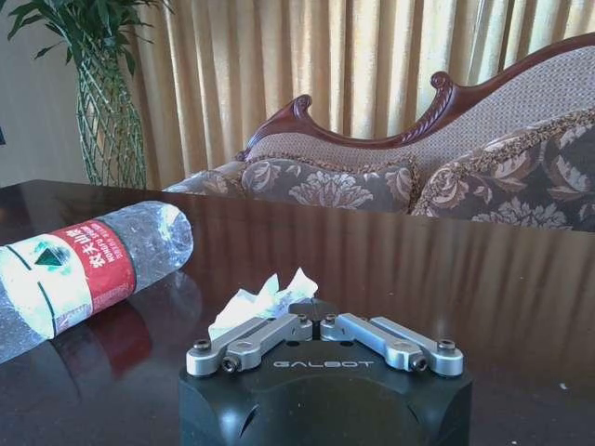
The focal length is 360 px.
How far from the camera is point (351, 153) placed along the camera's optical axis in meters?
1.528

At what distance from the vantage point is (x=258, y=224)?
0.406 metres

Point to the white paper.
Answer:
[262,298]

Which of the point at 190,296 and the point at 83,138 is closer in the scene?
the point at 190,296

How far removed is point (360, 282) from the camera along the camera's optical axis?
28.2 centimetres

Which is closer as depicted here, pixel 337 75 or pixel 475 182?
pixel 475 182

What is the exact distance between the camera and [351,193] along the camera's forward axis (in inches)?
53.93

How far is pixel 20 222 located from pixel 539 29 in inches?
83.52

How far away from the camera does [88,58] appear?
5.595ft

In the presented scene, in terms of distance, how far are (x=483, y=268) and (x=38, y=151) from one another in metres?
2.770

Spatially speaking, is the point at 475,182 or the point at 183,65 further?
the point at 183,65

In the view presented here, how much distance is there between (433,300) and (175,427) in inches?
7.18

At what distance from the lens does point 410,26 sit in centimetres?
181.1

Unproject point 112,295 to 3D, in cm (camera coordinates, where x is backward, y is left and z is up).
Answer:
(-24.2, 12.2, -4.7)

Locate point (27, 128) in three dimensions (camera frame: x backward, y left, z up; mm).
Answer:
(-2256, 1666, 606)

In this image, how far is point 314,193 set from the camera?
140.4 centimetres

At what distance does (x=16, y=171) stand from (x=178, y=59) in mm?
1217

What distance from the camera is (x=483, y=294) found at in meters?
0.263
